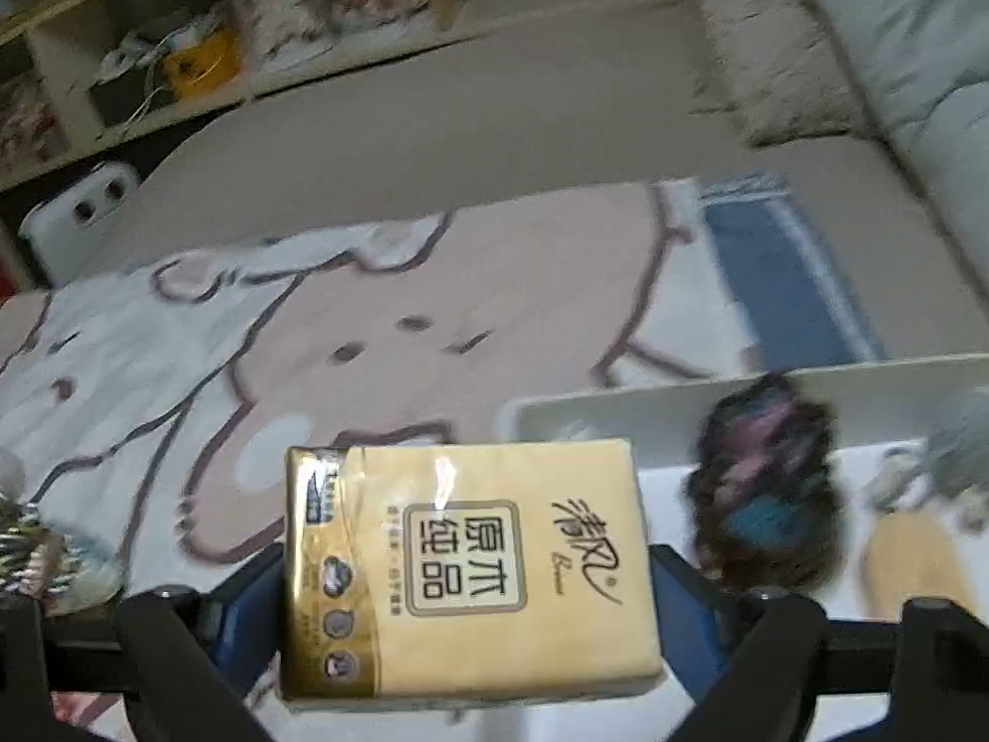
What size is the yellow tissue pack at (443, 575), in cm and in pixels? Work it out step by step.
Physical size ≈ 6.2 cm
Edge pixels: (287, 579), (648, 570)
Apparent size = sqrt((648 - 287)^2 + (579 - 570)^2) = 361 px
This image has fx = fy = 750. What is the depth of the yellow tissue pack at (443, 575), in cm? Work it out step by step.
Depth = focal length * physical size / apparent size = 750 * 6.2 / 361 = 12.9 cm
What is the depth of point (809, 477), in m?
0.278
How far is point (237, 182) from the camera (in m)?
0.840
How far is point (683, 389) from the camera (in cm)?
34.1
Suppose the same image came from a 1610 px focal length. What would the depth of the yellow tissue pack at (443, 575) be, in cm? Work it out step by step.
Depth = focal length * physical size / apparent size = 1610 * 6.2 / 361 = 27.7 cm
